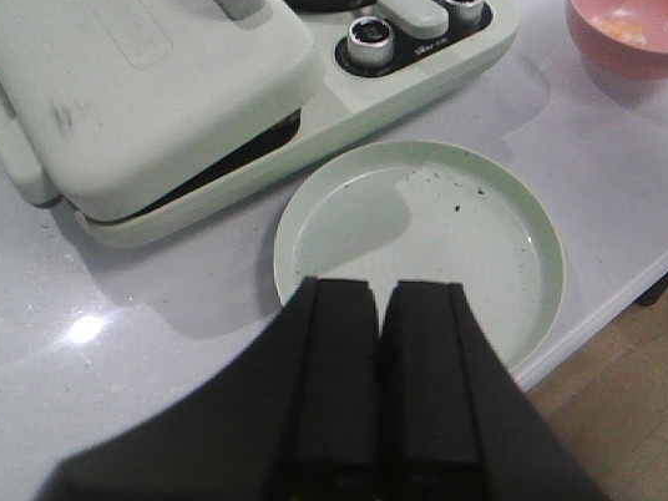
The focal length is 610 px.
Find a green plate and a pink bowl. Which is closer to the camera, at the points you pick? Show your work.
Green plate: pixel (391, 212), depth ≈ 42.4 cm
Pink bowl: pixel (647, 16), depth ≈ 54.5 cm
Depths: 42.4 < 54.5
Answer: green plate
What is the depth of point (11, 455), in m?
0.329
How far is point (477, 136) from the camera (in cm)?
47.6
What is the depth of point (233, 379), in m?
0.081
